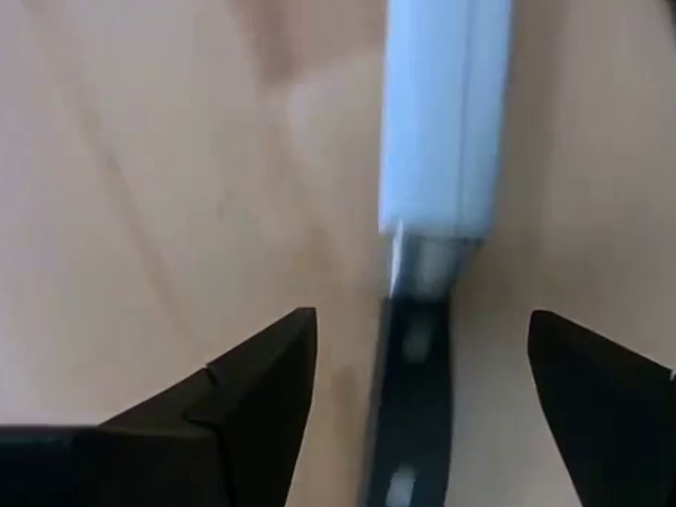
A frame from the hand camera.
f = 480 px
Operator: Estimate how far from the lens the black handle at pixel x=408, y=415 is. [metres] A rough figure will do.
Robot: about 0.10 metres
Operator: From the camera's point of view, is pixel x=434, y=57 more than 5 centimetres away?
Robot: yep
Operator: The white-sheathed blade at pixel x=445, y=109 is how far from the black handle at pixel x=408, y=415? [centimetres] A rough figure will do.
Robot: about 6 centimetres
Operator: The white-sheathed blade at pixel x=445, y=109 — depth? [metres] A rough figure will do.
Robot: about 0.09 metres
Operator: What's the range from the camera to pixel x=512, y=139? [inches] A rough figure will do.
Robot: about 4 inches
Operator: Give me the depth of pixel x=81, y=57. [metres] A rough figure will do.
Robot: about 0.11 metres
